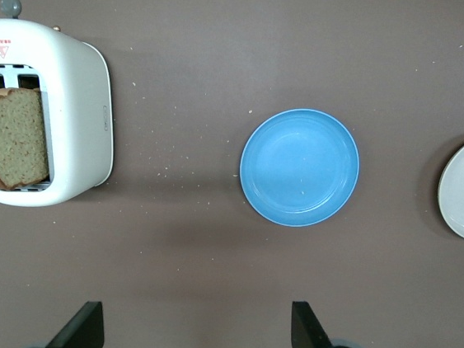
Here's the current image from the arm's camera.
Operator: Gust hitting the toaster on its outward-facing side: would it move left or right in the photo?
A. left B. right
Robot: B. right
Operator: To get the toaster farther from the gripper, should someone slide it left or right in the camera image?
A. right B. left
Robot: B. left
